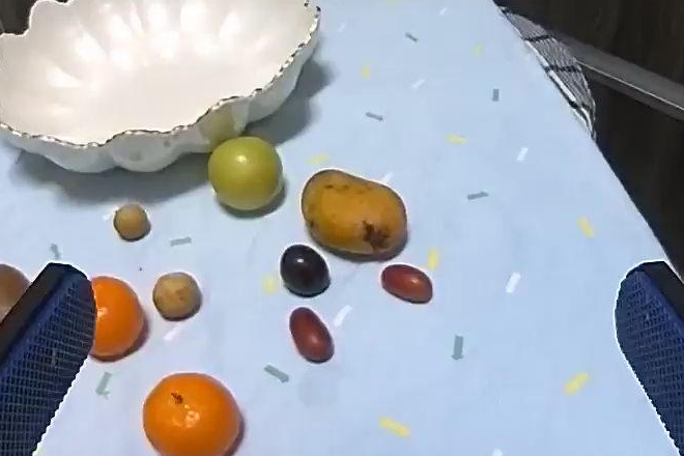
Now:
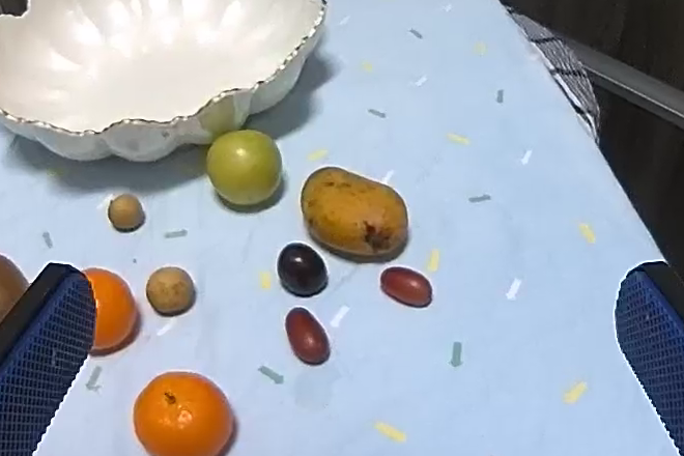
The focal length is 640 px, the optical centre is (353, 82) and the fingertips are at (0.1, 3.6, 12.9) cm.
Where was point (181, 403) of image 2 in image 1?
[188, 404]
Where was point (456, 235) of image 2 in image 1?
[457, 233]
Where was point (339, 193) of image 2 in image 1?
[339, 195]
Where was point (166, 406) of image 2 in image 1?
[174, 407]
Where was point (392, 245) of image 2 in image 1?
[391, 243]
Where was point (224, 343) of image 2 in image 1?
[230, 345]
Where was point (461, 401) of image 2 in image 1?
[466, 396]
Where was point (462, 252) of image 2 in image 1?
[463, 249]
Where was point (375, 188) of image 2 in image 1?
[374, 188]
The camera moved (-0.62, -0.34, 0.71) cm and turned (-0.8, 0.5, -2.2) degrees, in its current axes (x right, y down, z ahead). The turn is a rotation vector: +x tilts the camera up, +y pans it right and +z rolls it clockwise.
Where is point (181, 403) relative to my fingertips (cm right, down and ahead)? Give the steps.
Same point in image 1: (188, 404)
Lens distortion: too large to triangulate
Depth by eye ≈ 24.9 cm
Right of the camera ≈ -7.6 cm
Down from the camera ≈ 14.1 cm
Offset = (right, down, depth) - fingertips = (-7.6, 14.1, 24.9) - (0.1, 3.6, 12.9) = (-7.7, 10.5, 12.0) cm
Is that point where the fingertips would close? no
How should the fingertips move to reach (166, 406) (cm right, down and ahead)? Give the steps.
Same point in image 1: (174, 407)
Lens distortion: significant, but it mostly cancels in the depth
With the camera's turn undone = (174, 407) rotated by (0.8, -0.5, 2.2) degrees = (157, 389)
Disparity in y = 389 - 406 = -17 px
Pixels from centre = 389 - 82 = 307 px
Depth = (focal length × move down - pixels from centre × move ahead) / disparity = (640 × (-0.34) - 307 × 0.71) / (-17) = (-217.6 - 217.97) / (-17) = -435.57 / (-17) = 25.6 cm
Right of the camera ≈ -8.5 cm
Down from the camera ≈ 14.8 cm
Offset = (right, down, depth) - fingertips = (-8.5, 14.8, 25.6) - (0.1, 3.6, 12.9) = (-8.6, 11.2, 12.7) cm
Is that point where the fingertips would close? no
